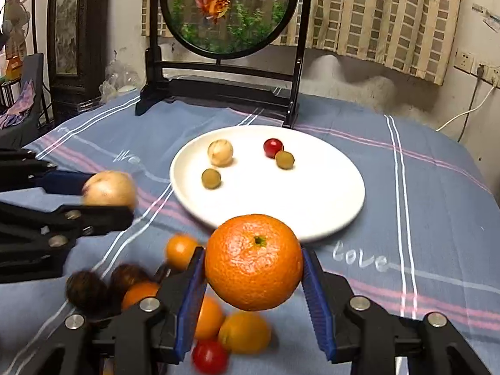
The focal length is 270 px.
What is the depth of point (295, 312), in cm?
21.7
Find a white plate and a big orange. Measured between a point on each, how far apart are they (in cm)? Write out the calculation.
White plate: at (316, 197), depth ≈ 34.7 cm
Big orange: at (253, 258), depth ≈ 10.2 cm
Offset in the image plane ≈ 8.2 cm
Depth offset = 34.7 - 10.2 = 24.5 cm
Straight-line distance = sqrt(offset in the image plane^2 + depth offset^2) = sqrt(8.2^2 + 24.5^2) = 25.8 cm
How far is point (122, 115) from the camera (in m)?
0.529
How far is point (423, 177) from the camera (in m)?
0.392
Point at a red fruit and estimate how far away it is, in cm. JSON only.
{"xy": [210, 357], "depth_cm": 16.2}
